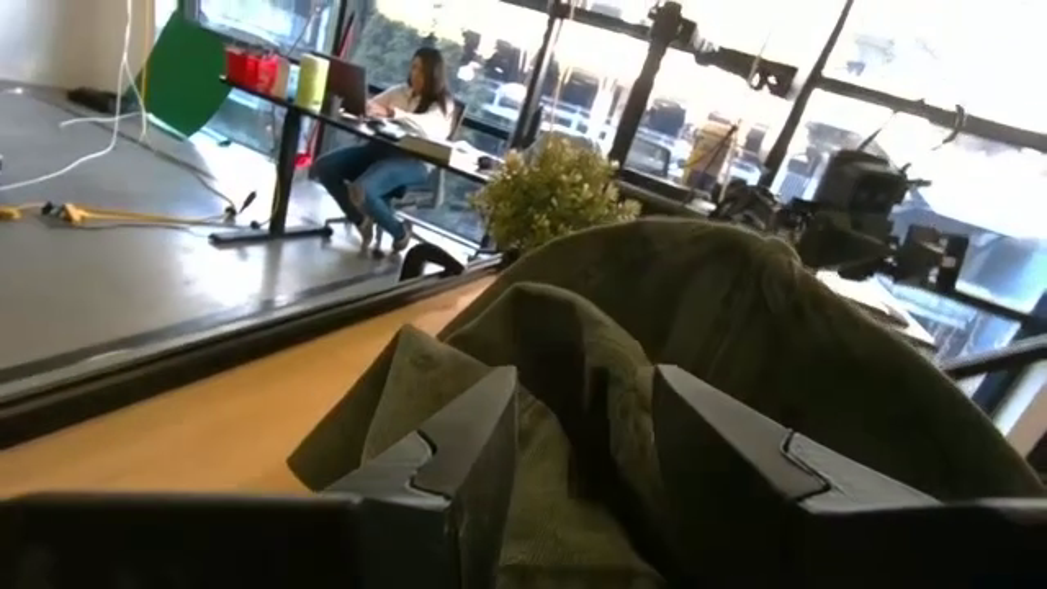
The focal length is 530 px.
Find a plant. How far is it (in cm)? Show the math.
Position in the image: (550, 195)
Opposite edges: (480, 210), (613, 169)
Apparent size = √((613 − 480)² + (210 − 169)²) = 139 px
Physical size ≈ 15.1 cm
Depth = focal length × physical size / apparent size = 530 × 15.1 / 139 = 57.6 cm
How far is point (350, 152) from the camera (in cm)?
309.8
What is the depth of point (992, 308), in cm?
287.9
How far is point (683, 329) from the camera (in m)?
0.202
